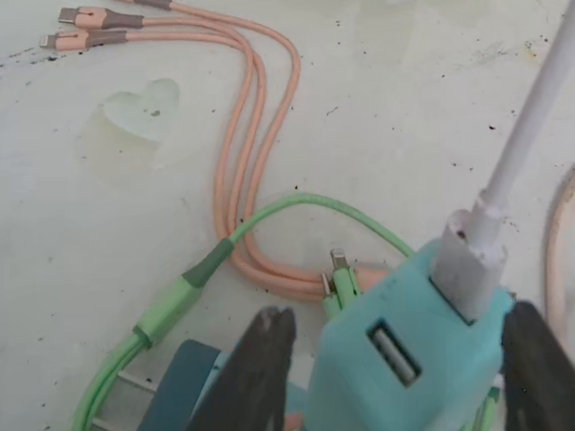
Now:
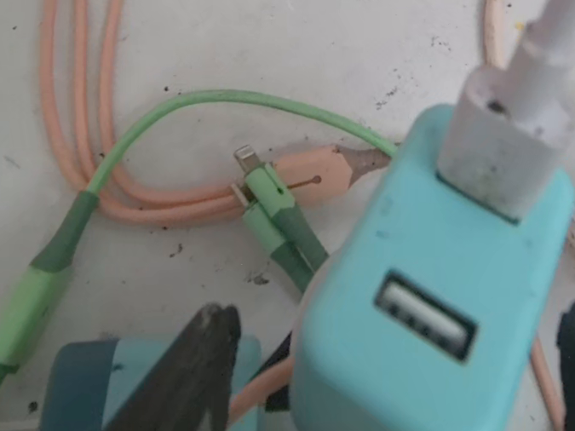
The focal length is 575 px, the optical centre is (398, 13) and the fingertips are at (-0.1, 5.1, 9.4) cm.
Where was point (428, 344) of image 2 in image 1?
[391, 372]
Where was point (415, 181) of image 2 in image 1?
[413, 275]
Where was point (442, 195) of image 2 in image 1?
[428, 289]
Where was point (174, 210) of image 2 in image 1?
[278, 279]
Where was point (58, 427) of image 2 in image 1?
[172, 389]
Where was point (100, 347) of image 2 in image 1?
[208, 351]
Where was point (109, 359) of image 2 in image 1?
[212, 362]
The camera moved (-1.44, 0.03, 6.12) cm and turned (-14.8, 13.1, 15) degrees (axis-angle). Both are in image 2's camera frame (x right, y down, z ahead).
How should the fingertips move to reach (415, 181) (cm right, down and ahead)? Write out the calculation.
In image 1: (413, 275)
Lens distortion: small, but non-square pixels can throw off triangulation
Depth ≈ 7.8 cm
Right of the camera = (x - centre x) * depth / focal length = (415 - 398) * 7.8 / 575 = 0.2 cm
Down from the camera = (y - centre y) * depth / focal length = (181 - 13) * 7.8 / 575 = 2.3 cm
Offset = (right, down, depth) - fingertips = (0.2, 2.3, 7.8) - (-0.1, 5.1, 9.4) = (0.3, -2.8, -1.6) cm
Would the fingertips close on that exact spot? no
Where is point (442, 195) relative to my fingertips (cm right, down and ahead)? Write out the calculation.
In image 1: (428, 289)
Lens distortion: small, but non-square pixels can throw off triangulation
Depth ≈ 7.8 cm
Right of the camera ≈ 0.6 cm
Down from the camera ≈ 2.3 cm
Offset = (right, down, depth) - fingertips = (0.6, 2.3, 7.8) - (-0.1, 5.1, 9.4) = (0.7, -2.8, -1.6) cm
Would the fingertips close on that exact spot? no
